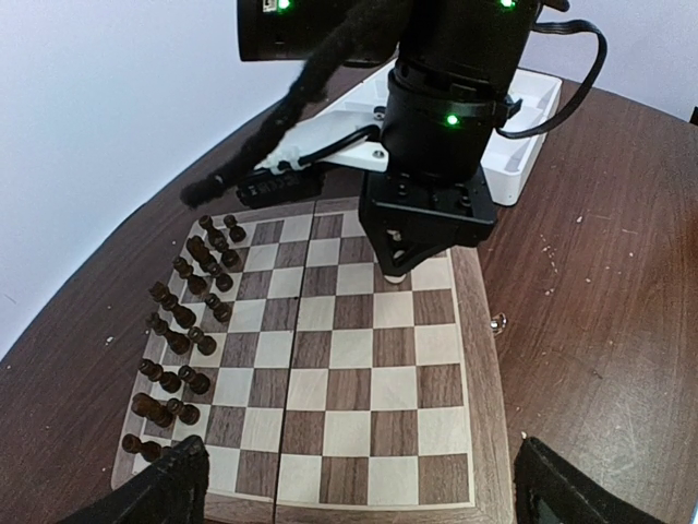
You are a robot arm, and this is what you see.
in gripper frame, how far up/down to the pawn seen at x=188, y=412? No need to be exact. down: 10 centimetres
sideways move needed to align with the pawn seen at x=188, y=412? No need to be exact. left: 12 centimetres
